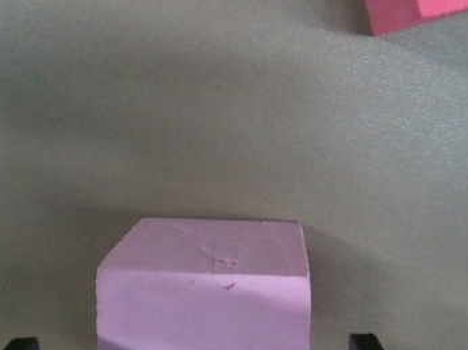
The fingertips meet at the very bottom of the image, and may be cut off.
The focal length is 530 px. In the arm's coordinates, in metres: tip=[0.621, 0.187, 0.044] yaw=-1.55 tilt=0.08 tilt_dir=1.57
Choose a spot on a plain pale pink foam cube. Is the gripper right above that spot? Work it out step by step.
Plain pale pink foam cube: at (204, 299)
Spot straight below the gripper: (195, 342)
Offset right in the image ≈ 0.004 m
Offset up in the image ≈ 0.019 m
Image right, in the arm's axes = (cos(yaw), sin(yaw)) = (cos(-1.55), sin(-1.55)) = (0.021, -1.000)
Image up, in the arm's axes = (-sin(yaw), cos(yaw)) = (1.000, 0.021)
Move = offset right × image right + offset up × image up = 0.004 × (0.021, -1.000) + 0.019 × (1.000, 0.021) = (0.019, -0.004) m
Goal = tip + move = (0.621, 0.187) + (0.019, -0.004) = (0.640, 0.183) m
Length of the move = √(0.019² + (-0.004)²) = 0.019 m
Lined up (within 0.02 m)? 0.019 < 0.02, so yes
